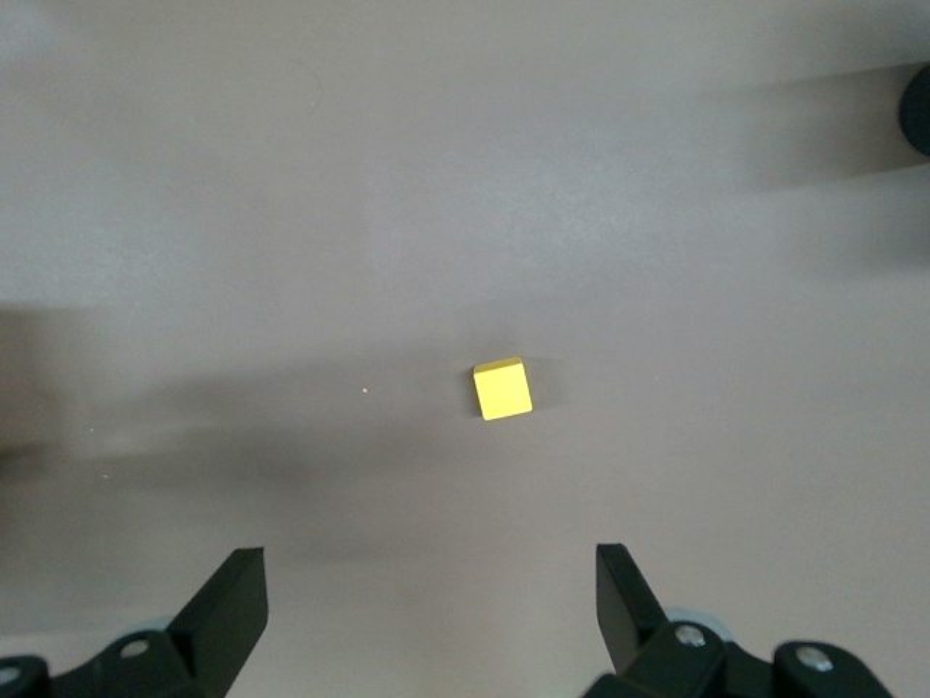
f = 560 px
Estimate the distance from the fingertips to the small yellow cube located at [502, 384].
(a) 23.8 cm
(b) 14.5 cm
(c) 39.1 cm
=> (c) 39.1 cm
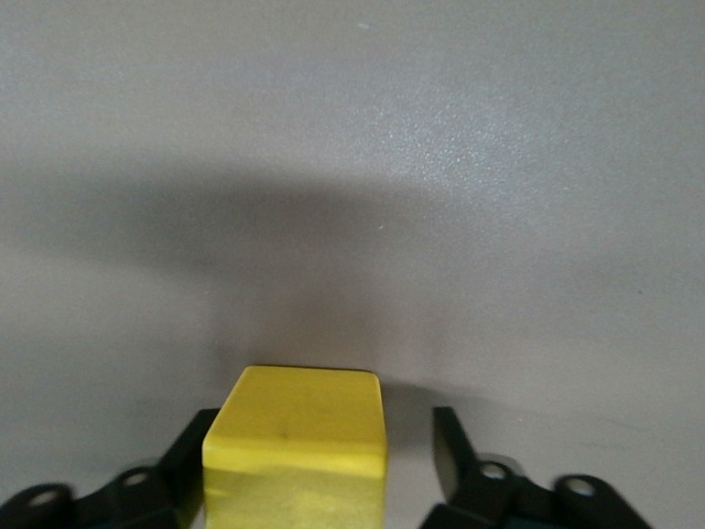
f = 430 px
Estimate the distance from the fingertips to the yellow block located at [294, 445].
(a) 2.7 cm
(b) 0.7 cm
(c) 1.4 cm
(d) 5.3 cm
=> (d) 5.3 cm
